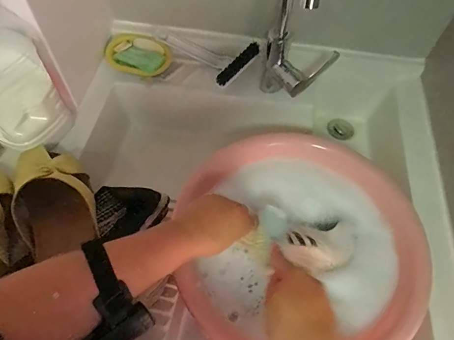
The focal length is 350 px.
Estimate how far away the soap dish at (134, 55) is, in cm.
69.6
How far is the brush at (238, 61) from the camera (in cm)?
68.7
